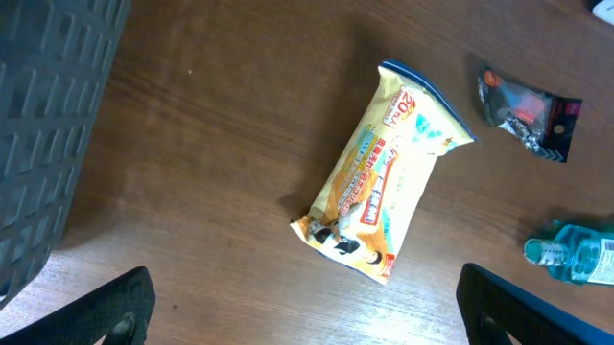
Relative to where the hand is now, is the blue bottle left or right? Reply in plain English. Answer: For alignment with the blue bottle, the direction of travel is right.
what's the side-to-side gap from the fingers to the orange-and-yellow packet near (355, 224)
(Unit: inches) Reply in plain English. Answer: Seen from the wrist camera, the orange-and-yellow packet is offset from the fingertips by 1.8in to the right.
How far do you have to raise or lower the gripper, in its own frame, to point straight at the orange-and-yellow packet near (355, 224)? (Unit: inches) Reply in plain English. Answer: The gripper's vertical error to the orange-and-yellow packet near (355, 224), expressed in its own frame, is 4.0in down.
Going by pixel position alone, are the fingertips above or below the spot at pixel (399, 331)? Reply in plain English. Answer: The fingertips appear above the spot at pixel (399, 331) in the photo.
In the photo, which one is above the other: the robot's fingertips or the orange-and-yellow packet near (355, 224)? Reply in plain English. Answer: In the photo, the orange-and-yellow packet near (355, 224) is above the robot's fingertips.
